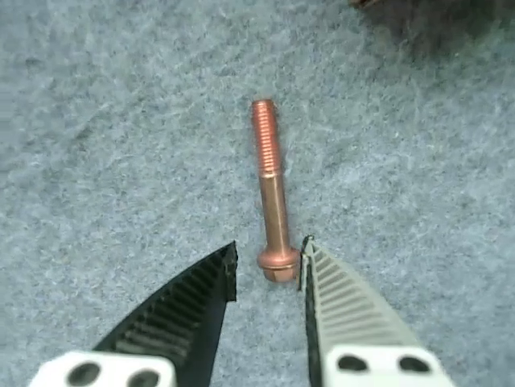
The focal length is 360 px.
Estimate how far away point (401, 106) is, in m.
0.143
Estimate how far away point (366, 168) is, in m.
0.151
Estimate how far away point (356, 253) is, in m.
0.163
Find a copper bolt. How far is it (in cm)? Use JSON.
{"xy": [271, 185], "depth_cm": 14.7}
